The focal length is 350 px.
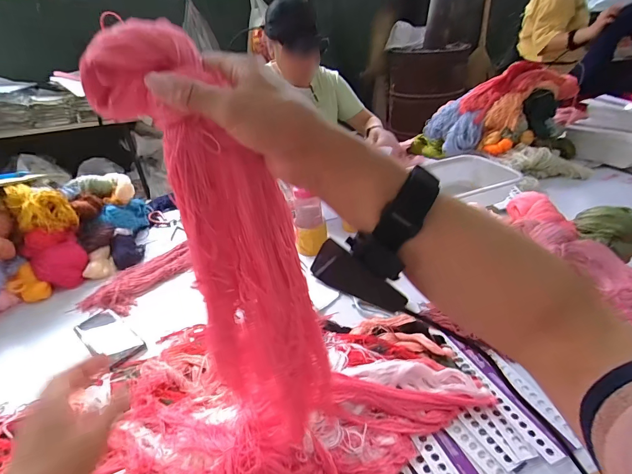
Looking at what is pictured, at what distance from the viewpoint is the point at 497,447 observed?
47.9cm

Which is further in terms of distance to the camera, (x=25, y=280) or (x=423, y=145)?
(x=423, y=145)

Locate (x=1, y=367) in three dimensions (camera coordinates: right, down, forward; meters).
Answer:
(-0.582, 0.243, 0.652)

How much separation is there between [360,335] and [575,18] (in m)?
2.194

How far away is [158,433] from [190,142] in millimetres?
423

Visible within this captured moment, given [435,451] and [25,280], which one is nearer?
[435,451]

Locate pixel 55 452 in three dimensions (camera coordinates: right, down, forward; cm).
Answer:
(-18.2, 15.1, 24.6)

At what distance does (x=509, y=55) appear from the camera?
2130mm

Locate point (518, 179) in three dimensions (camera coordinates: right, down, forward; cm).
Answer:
(51.9, -14.7, 90.4)

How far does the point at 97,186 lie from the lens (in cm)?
99.1

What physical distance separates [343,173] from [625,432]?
8.17 inches

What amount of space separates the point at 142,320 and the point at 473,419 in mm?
645

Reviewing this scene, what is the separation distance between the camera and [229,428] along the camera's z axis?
464 mm

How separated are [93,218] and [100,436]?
2.727ft

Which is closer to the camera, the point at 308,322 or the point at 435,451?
the point at 308,322

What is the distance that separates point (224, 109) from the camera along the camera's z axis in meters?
0.228

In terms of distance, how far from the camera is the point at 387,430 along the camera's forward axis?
48.8 centimetres

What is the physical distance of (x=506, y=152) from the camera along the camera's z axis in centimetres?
127.5

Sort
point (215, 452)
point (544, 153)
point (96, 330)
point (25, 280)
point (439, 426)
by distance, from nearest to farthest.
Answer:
point (215, 452) → point (439, 426) → point (96, 330) → point (25, 280) → point (544, 153)

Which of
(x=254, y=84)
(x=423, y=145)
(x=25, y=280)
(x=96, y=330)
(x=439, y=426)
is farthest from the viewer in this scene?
(x=423, y=145)

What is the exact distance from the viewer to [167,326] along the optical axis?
73.4cm

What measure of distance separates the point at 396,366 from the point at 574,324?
35.5 cm

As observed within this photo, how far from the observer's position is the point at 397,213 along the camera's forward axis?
0.240 meters
